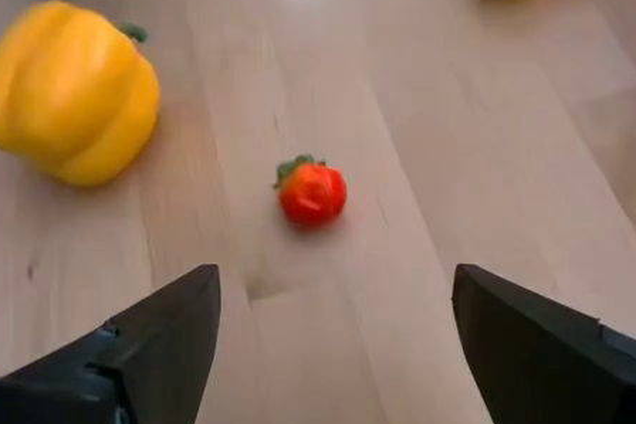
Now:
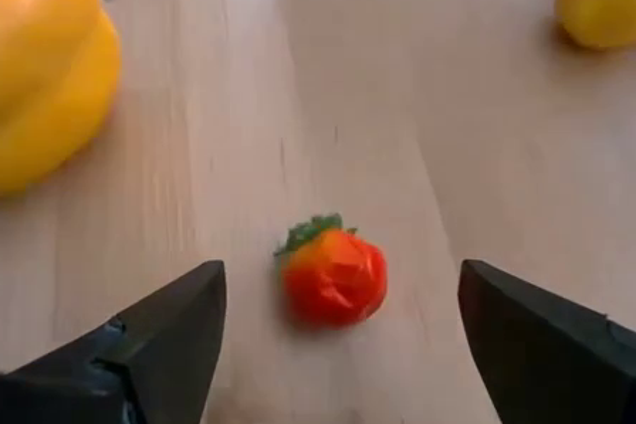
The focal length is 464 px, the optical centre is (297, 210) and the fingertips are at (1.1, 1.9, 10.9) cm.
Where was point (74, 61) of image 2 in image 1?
[130, 92]
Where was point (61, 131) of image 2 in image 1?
[129, 138]
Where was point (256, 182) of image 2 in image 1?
[258, 144]
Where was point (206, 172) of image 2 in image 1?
[225, 145]
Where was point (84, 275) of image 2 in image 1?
[161, 224]
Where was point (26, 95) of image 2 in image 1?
[107, 120]
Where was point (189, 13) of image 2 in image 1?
[199, 36]
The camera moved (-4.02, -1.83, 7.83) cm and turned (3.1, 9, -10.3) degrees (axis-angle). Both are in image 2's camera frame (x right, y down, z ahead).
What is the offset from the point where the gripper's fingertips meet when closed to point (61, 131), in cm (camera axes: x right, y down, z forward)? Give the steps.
Same point in image 1: (129, 138)
Lens distortion: small
Without the rotation = (129, 138) rotated by (-3.1, -9, 10.3) degrees = (58, 122)
Parallax in y = 122 - 131 = -9 px, too small to triangulate
Depth by eye ≈ 14.2 cm
Right of the camera = (x - centre x) * depth / focal length = (61 - 297) * 14.2 / 464 = -7.2 cm
Down from the camera = (y - centre y) * depth / focal length = (131 - 210) * 14.2 / 464 = -2.4 cm
From the fingertips = (right, down, depth) - fingertips = (-7.2, -2.4, 14.2) - (1.1, 1.9, 10.9) = (-8.3, -4.3, 3.3) cm
If I closed now, would that point be between the fingertips? no
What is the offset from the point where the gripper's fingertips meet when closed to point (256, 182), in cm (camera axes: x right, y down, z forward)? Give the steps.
Same point in image 1: (258, 144)
Lens distortion: small
Without the rotation = (258, 144) rotated by (-3.1, -9, 10.3) degrees = (194, 155)
Parallax in x = 194 - 256 = -62 px
Pixels from centre = 194 - 297 = -103 px
Depth = (focal length * move right - pixels from centre * move ahead) / parallax = (464 * (-4.02) - (-103) * 7.83) / (-62) = (-1865.28 - (-806.49)) / (-62) = -1058.79 / (-62) = 17.1 cm
Right of the camera = (x - centre x) * depth / focal length = (256 - 297) * 17.1 / 464 = -1.5 cm
Down from the camera = (y - centre y) * depth / focal length = (182 - 210) * 17.1 / 464 = -1.0 cm
From the fingertips = (right, down, depth) - fingertips = (-1.5, -1.0, 17.1) - (1.1, 1.9, 10.9) = (-2.6, -2.9, 6.2) cm
If I closed now, would that point be between the fingertips? no
